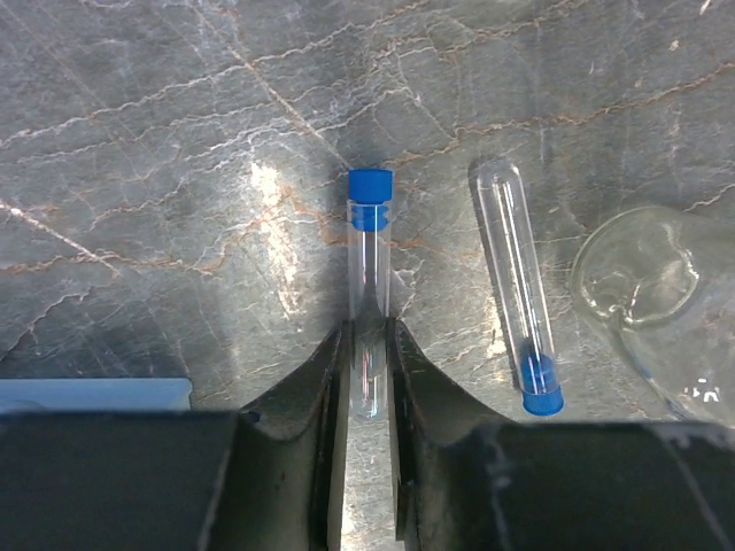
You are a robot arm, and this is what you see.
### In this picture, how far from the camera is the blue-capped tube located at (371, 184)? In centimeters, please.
Maybe 13 centimetres.

